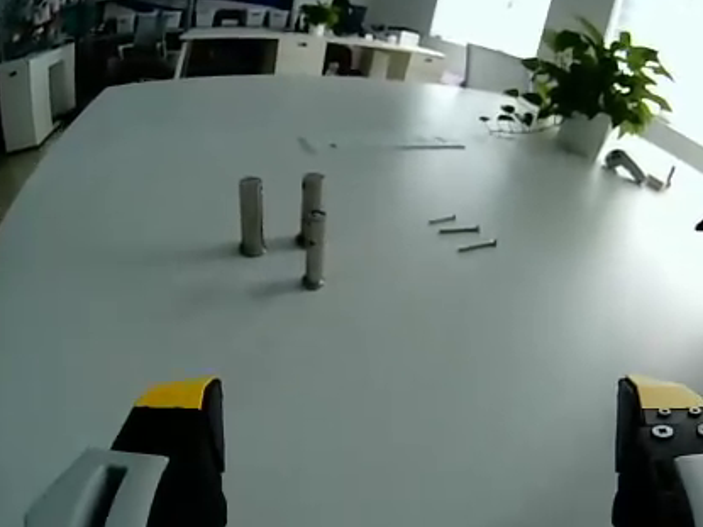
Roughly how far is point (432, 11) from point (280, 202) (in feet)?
14.718

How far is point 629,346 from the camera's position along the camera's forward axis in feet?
0.822

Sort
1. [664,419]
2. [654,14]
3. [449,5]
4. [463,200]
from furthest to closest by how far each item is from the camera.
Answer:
[449,5] > [654,14] > [463,200] > [664,419]

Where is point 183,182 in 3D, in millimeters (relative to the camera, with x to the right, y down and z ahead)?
(-204, -90, 388)

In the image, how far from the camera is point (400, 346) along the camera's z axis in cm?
24.6

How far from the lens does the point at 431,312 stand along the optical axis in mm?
275

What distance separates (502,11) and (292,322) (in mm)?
3799

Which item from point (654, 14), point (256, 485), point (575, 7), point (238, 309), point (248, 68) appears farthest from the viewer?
point (248, 68)

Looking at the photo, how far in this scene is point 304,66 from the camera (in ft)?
8.527

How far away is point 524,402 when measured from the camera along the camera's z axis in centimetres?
21.1

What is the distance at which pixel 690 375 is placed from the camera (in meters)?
0.215

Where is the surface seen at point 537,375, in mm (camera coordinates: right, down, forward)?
(133, 86, 230)

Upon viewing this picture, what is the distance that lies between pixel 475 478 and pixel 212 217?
1.035ft

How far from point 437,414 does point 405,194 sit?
0.945ft

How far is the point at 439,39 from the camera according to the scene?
3.538 metres

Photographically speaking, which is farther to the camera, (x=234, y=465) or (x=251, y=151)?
(x=251, y=151)

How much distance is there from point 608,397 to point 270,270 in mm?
290

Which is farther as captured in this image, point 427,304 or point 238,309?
point 427,304

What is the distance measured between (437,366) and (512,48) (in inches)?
139.85

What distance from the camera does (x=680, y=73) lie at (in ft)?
4.410

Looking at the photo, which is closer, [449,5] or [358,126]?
[358,126]

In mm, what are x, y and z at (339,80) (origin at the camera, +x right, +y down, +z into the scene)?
(-51, -540, 971)

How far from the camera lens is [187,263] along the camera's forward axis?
11.19 inches
